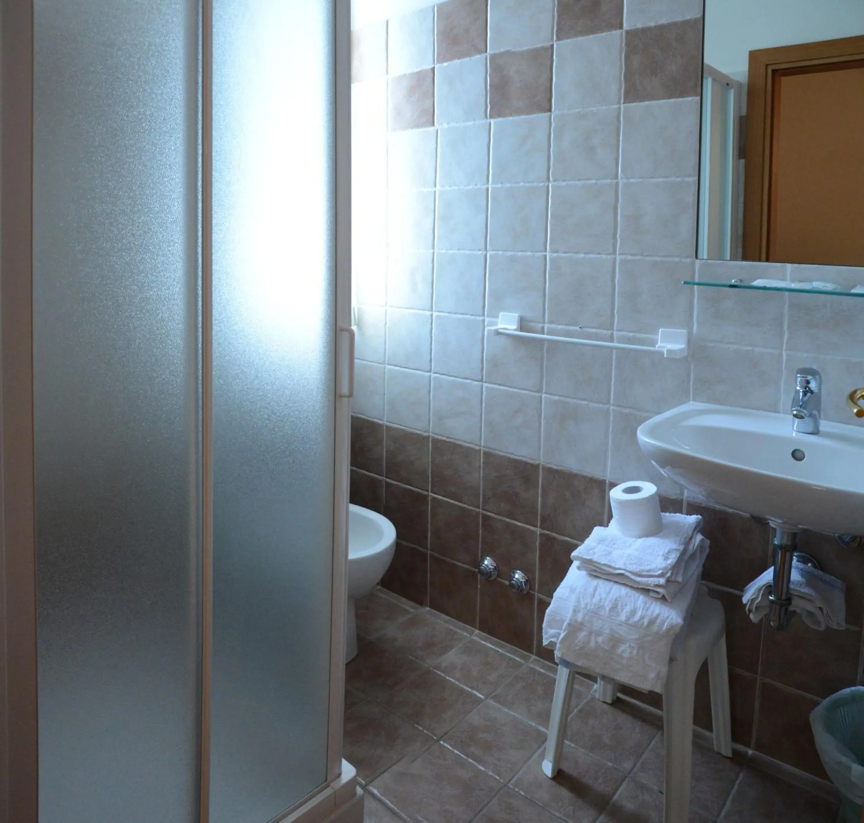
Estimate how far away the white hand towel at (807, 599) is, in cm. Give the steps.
Edge pixels: (743, 593), (845, 605)
Actual span: about 22.7 cm
Span in the image = sqrt((845 - 743)^2 + (605 - 593)^2) = 103 px
Focal length: about 790 px
Distance = focal length * actual span / span in the image = 790 * 22.7 / 103 = 174.1 cm
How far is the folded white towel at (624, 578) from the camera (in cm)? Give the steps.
Edge pixels: (577, 568), (707, 541)
Actual span: about 28.6 cm
Span in the image = sqrt((707 - 577)^2 + (568 - 541)^2) = 133 px
Distance = focal length * actual span / span in the image = 790 * 28.6 / 133 = 169.9 cm
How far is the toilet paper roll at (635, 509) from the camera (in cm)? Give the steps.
Edge pixels: (635, 480), (635, 538)
Actual span: about 13.2 cm
Span in the image = 538 - 480 = 58 px
Distance = focal length * actual span / span in the image = 790 * 13.2 / 58 = 179.8 cm
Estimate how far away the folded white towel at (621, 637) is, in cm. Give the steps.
Edge pixels: (543, 622), (684, 622)
Actual span: about 29.5 cm
Span in the image = 684 - 543 = 141 px
Distance = focal length * actual span / span in the image = 790 * 29.5 / 141 = 165.3 cm
